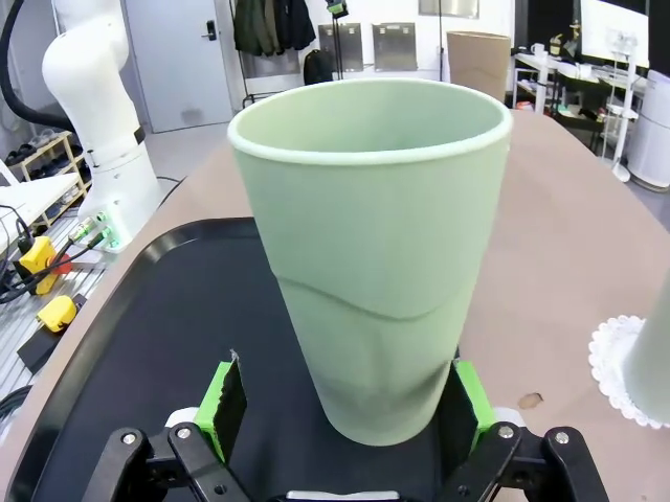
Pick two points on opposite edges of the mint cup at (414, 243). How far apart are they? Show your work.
True size ~ 6.9 cm
Edge pixels: (281, 287), (493, 218)
Size in pixels = sqrt((493 - 281)**2 + (287 - 218)**2) = 223 px
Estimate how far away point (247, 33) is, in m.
3.074
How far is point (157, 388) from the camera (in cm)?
21.7
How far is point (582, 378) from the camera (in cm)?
19.7
